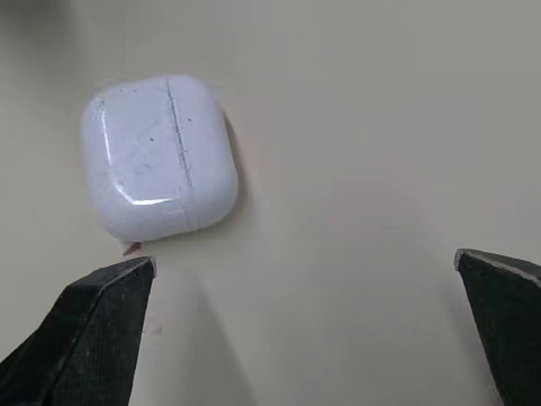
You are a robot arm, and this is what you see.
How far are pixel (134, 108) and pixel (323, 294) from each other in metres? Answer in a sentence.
It's about 0.08 m.
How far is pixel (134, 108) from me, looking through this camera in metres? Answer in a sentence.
The camera is 0.13 m from pixel (134, 108).
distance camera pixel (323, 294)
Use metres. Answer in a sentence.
Its depth is about 0.13 m.
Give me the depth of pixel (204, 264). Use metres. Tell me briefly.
0.14 m or so.
